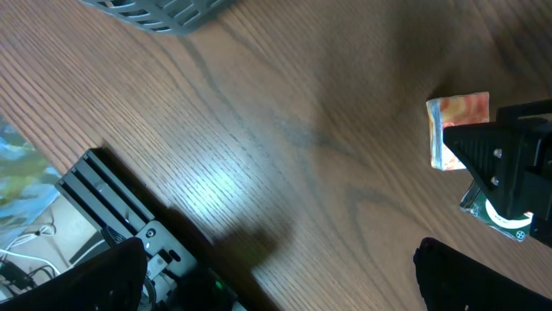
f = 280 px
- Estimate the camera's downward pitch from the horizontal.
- 85 deg
